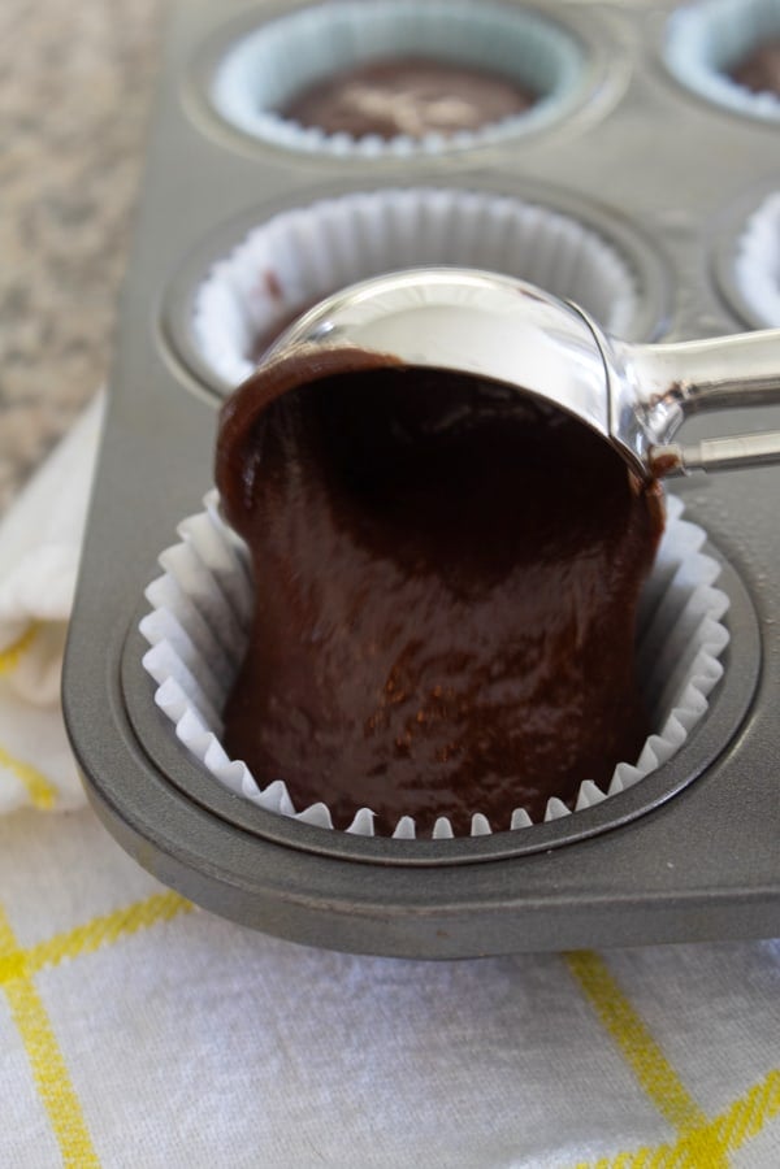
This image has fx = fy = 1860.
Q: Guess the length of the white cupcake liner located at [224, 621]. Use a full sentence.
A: Lengthwise, the white cupcake liner located at [224, 621] comes in at around 67 millimeters.
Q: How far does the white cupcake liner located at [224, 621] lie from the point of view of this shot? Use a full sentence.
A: Looking through the camera, the white cupcake liner located at [224, 621] is about 227 millimeters away.
